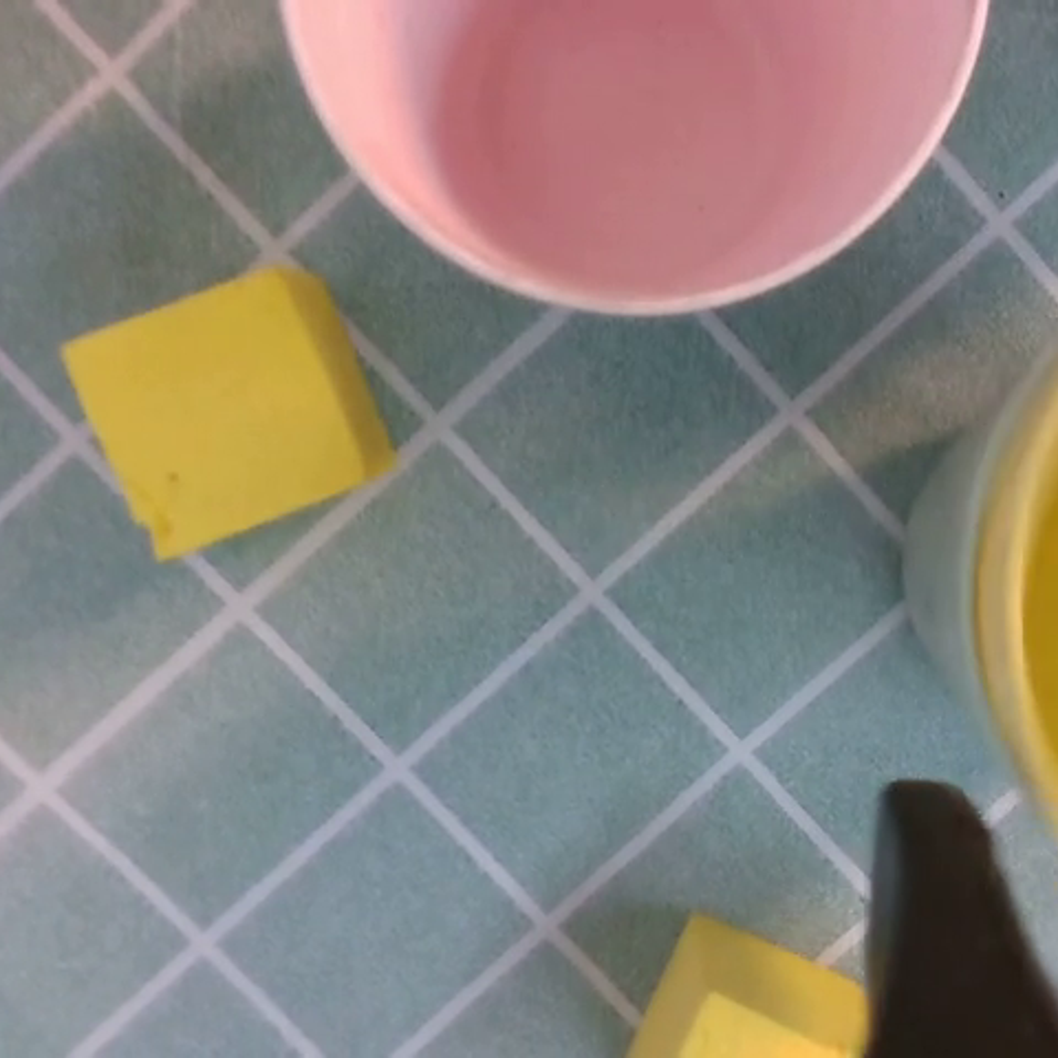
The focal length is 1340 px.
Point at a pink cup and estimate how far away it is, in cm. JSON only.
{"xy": [607, 155], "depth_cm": 23.1}
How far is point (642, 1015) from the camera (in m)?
0.25
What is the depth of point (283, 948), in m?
0.24
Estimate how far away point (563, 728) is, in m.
0.24
